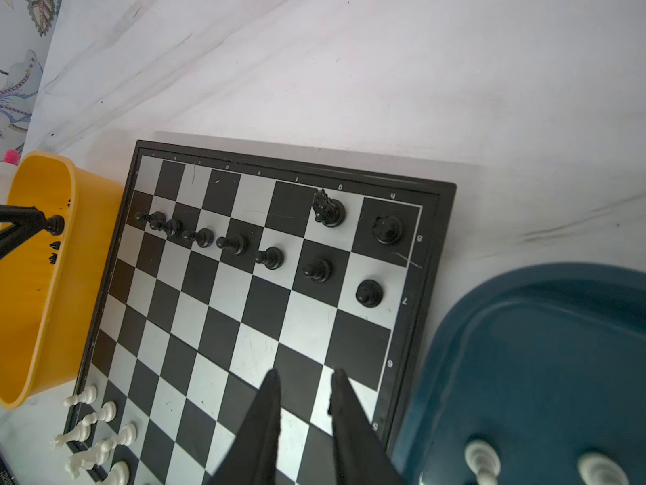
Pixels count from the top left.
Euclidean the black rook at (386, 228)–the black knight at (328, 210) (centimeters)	3.7
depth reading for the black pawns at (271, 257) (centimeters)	19.0
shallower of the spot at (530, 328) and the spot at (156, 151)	spot at (530, 328)
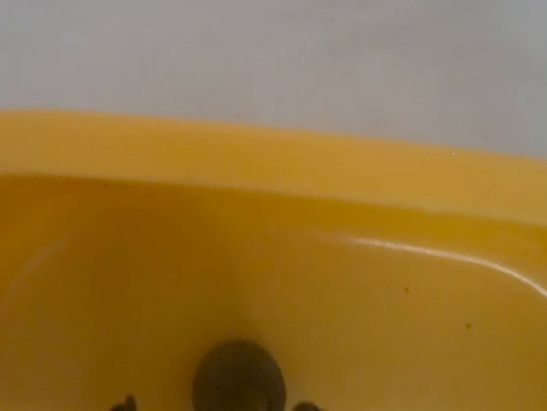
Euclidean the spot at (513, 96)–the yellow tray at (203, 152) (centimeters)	9.0
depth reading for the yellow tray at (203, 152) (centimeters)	5.0
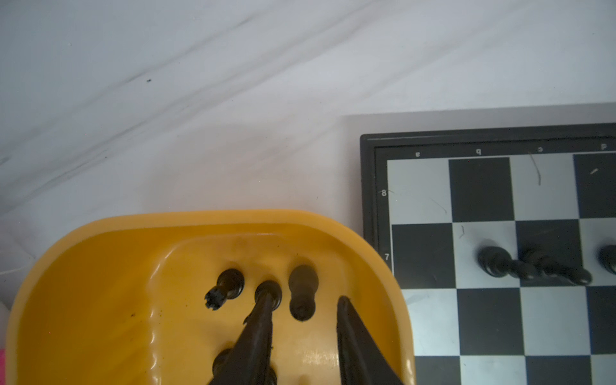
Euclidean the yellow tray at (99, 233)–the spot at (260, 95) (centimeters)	11.6
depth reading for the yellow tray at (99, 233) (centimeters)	8.8
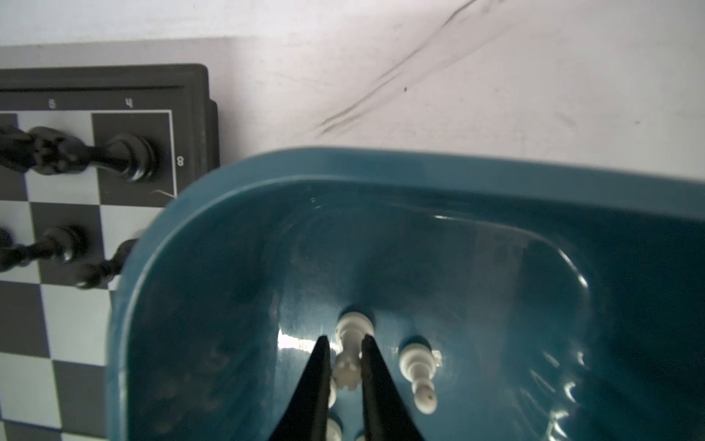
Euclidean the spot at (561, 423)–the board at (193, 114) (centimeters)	19.4
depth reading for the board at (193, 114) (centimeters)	9.3
